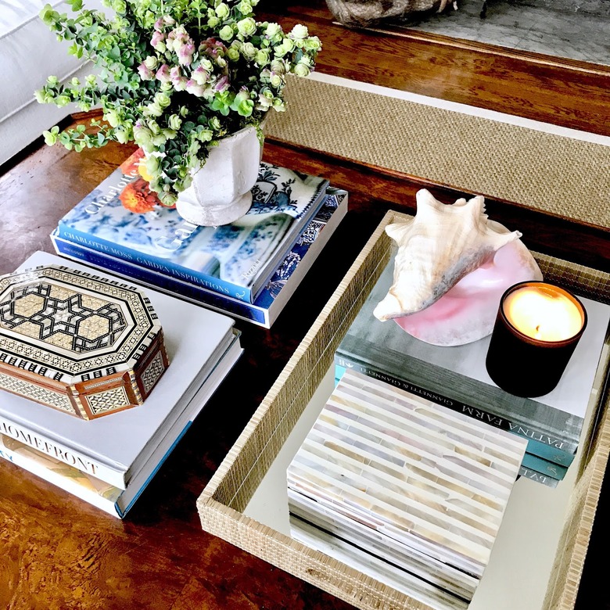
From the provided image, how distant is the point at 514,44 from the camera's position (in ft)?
6.87

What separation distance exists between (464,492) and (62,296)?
369 millimetres

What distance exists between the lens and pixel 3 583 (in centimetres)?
49

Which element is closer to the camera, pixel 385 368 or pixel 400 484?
pixel 400 484

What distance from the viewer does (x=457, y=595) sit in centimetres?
48

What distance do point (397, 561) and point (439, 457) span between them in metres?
0.09

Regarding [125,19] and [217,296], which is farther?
[217,296]

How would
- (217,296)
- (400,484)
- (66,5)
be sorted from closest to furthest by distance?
(400,484) < (217,296) < (66,5)

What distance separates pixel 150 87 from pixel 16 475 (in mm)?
369

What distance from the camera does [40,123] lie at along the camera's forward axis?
133cm

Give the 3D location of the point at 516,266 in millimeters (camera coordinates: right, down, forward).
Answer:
(199, -36, 583)

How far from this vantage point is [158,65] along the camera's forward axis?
1.75 ft

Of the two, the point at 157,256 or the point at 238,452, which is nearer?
the point at 238,452

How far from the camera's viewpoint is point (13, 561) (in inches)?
19.8

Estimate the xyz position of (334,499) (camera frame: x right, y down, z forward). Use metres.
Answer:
(0.02, 0.15, 0.47)

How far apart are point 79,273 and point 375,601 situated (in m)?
0.37

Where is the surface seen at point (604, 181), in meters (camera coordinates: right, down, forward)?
(0.43, -0.18, 0.88)

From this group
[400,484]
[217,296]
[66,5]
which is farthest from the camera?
[66,5]

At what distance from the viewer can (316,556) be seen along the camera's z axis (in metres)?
0.46

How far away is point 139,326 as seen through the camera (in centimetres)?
52

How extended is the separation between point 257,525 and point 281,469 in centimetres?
10

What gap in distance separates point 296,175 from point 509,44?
65.6 inches

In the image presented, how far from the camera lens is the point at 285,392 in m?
0.57
